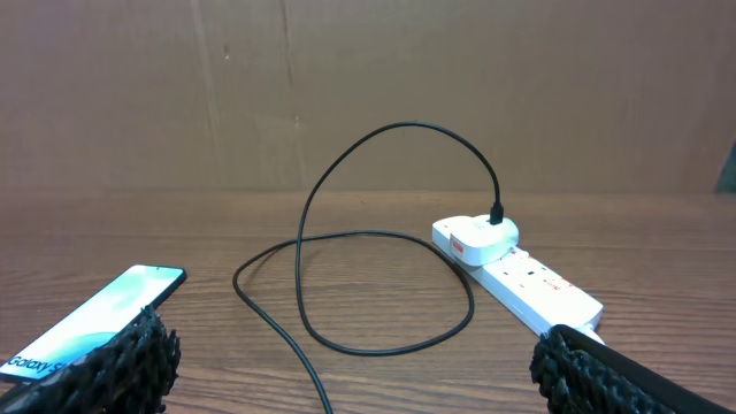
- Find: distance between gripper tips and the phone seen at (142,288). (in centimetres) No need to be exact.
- approx. 39 centimetres
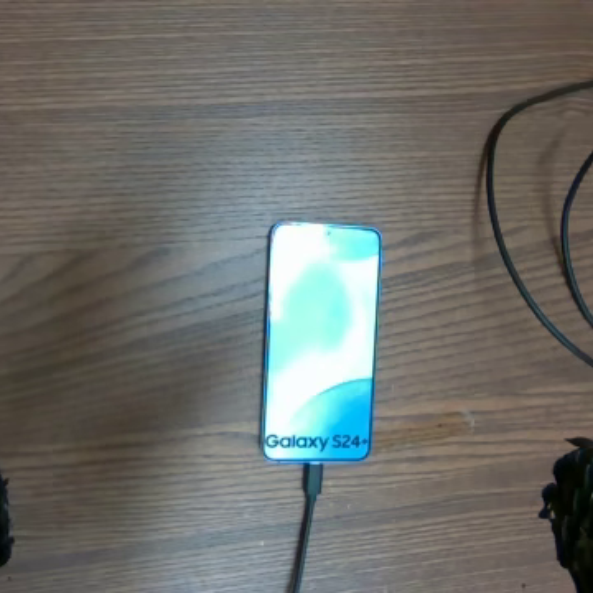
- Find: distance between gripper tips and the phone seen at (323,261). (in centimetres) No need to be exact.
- approx. 27 centimetres
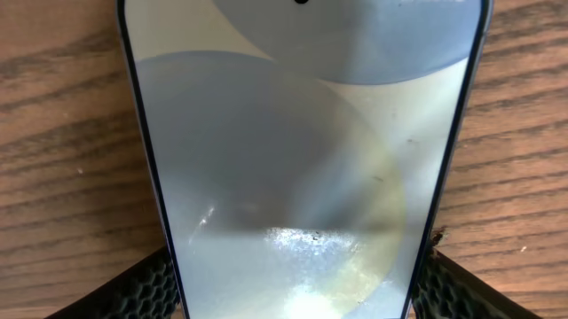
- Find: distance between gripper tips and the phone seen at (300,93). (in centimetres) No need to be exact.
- approx. 6 centimetres
